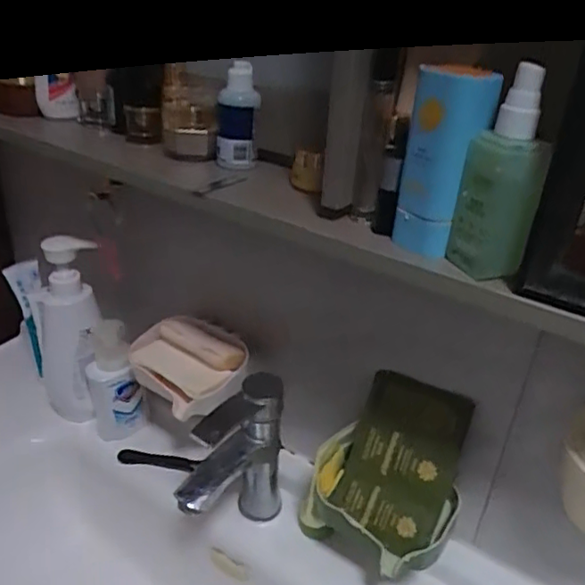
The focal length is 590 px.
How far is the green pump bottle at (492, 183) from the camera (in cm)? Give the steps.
Endpoints: (532, 62), (477, 280)
True span ≈ 13.6 cm
Apparent span = sqrt((532 - 477)^2 + (280 - 62)^2) = 225 px
Depth = focal length * true span / apparent span = 590 * 13.6 / 225 = 35.7 cm
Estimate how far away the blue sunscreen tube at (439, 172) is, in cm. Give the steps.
Endpoints: (466, 66), (429, 258)
True span ≈ 12.7 cm
Apparent span = sqrt((466 - 429)^2 + (258 - 66)^2) = 196 px
Depth = focal length * true span / apparent span = 590 * 12.7 / 196 = 38.2 cm
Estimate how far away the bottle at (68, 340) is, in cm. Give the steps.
Endpoints: (60, 235), (70, 421)
True span ≈ 22.7 cm
Apparent span = sqrt((70 - 60)^2 + (421 - 235)^2) = 186 px
Depth = focal length * true span / apparent span = 590 * 22.7 / 186 = 72.0 cm
